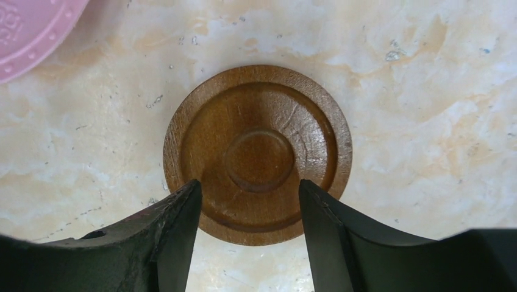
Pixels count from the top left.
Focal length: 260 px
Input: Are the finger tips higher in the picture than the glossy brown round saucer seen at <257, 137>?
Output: no
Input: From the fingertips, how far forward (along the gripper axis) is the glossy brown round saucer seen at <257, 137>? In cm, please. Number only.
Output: 2.3
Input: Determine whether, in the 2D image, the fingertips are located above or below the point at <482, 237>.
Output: above
